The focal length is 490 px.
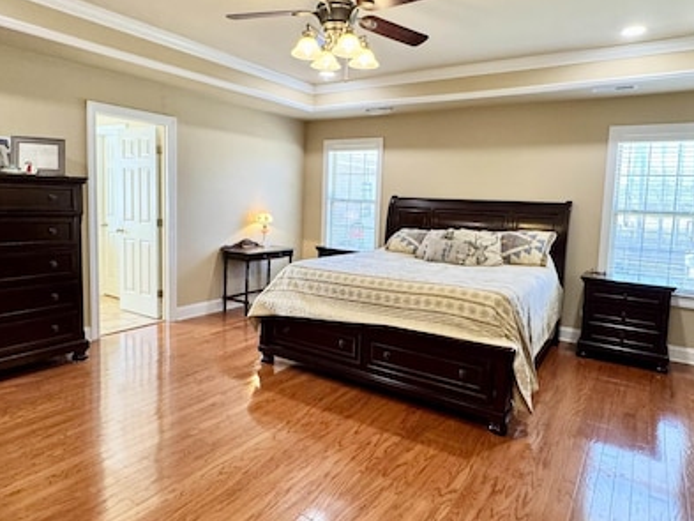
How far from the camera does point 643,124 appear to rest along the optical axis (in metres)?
4.44

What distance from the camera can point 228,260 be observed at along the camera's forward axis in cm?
587

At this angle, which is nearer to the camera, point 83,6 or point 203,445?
point 203,445

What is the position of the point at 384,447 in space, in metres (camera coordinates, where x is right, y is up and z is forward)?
(0.22, -1.06, 2.85)

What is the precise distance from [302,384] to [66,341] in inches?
75.5

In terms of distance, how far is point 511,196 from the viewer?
517cm

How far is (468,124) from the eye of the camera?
17.7 ft

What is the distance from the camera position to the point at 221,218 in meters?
5.72

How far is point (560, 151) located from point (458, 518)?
385 cm

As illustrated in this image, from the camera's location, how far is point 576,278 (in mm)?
4894

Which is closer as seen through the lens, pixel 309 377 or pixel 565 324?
pixel 309 377

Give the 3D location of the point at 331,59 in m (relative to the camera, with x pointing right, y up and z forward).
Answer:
(-0.09, 1.21, 2.87)

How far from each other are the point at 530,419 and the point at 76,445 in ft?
8.98

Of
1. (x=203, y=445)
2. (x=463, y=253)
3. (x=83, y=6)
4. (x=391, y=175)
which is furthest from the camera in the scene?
(x=391, y=175)

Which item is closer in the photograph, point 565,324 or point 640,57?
point 640,57

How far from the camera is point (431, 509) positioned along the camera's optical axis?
7.63 feet

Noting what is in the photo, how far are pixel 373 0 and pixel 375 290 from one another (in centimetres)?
187

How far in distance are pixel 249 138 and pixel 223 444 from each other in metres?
3.99

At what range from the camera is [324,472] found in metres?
2.60

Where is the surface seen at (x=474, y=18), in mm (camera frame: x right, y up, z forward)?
(946, 1796, 3525)

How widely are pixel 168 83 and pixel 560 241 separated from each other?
4.19 metres

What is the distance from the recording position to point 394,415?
325 centimetres

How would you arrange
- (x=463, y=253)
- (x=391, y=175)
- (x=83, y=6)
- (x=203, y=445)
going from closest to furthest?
(x=203, y=445), (x=83, y=6), (x=463, y=253), (x=391, y=175)
